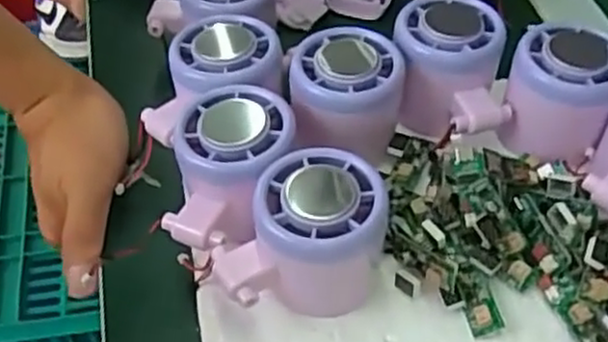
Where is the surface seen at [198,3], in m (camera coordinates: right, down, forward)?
(-0.059, -0.093, 0.416)

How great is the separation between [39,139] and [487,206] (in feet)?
0.753

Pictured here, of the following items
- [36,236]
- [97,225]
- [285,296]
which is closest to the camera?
[285,296]

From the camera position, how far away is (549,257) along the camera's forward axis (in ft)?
1.063

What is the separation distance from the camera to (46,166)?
0.372 metres

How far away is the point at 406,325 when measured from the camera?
31.9 cm

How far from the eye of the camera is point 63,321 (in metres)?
0.708

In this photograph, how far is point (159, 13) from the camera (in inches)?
17.42

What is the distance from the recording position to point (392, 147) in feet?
1.232

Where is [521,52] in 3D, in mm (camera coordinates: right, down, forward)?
(108, -58, 367)

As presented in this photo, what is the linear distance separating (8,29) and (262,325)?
19.5 cm

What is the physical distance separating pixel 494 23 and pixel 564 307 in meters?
0.150

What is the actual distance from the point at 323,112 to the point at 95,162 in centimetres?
11.5

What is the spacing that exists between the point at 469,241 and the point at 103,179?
0.181 meters

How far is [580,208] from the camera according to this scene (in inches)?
13.46

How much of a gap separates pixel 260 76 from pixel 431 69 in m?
0.087

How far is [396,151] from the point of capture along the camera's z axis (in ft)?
1.234

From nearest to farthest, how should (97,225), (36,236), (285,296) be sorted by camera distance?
1. (285,296)
2. (97,225)
3. (36,236)

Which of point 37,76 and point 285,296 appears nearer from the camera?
point 285,296

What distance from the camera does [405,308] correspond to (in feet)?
1.067

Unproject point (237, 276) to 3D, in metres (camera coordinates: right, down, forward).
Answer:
(-0.028, 0.044, 0.300)

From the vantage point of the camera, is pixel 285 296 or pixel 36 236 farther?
pixel 36 236
